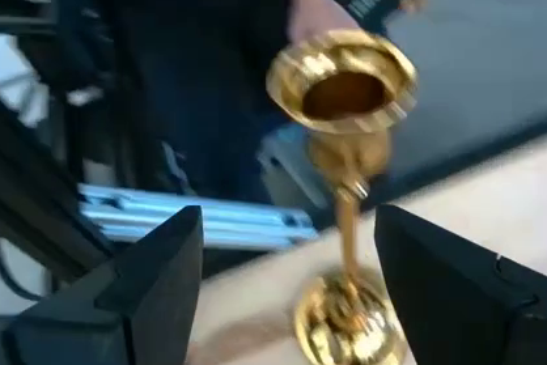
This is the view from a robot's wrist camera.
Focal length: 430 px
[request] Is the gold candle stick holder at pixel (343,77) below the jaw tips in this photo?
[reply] Nope.
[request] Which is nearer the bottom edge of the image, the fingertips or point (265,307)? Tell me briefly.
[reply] Point (265,307) is closer to the bottom edge than the fingertips.
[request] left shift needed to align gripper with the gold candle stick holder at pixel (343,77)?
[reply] nope
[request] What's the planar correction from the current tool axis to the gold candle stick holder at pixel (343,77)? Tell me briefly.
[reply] The gripper should go 1.1 centimeters right and 3.7 centimeters up.
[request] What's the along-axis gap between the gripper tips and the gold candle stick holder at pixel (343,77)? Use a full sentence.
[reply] The approach depth from the fingertips to the gold candle stick holder at pixel (343,77) is about 1.1 centimeters.
